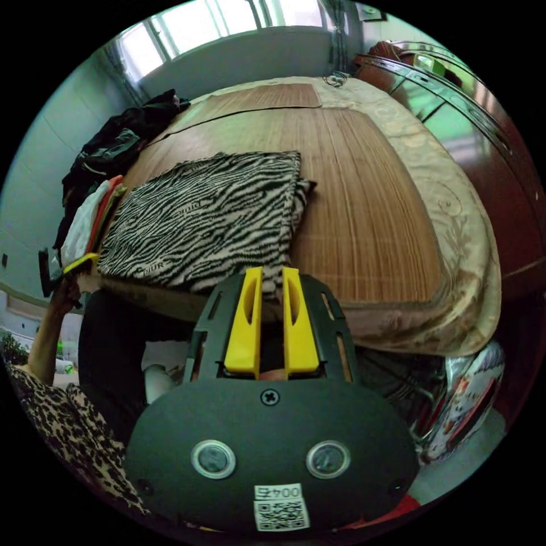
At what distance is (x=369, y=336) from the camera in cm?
20.2

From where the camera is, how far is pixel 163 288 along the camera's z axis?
27.3cm

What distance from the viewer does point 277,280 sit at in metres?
0.22

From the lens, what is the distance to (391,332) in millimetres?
194

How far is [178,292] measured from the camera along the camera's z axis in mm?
266
